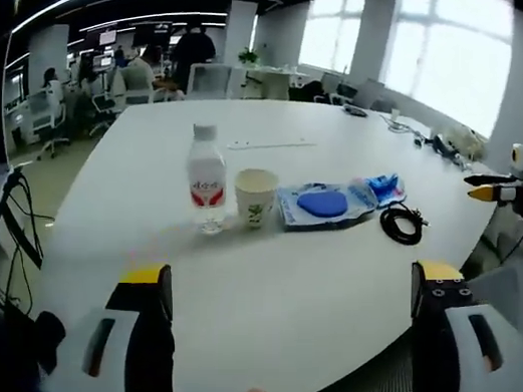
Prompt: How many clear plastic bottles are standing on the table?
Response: One

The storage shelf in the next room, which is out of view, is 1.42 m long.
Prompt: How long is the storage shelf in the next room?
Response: The storage shelf is 1.42 m long.

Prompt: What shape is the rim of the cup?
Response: Round

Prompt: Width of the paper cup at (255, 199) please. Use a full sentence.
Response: A grasp on the paper cup at (255, 199) requires a jaw opening of about 60 millimeters.

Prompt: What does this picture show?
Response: A robot's grippers are in front of a white table holding a bottle, a cup, a blue and white packet and a coiled black cable, with people in an office behind.

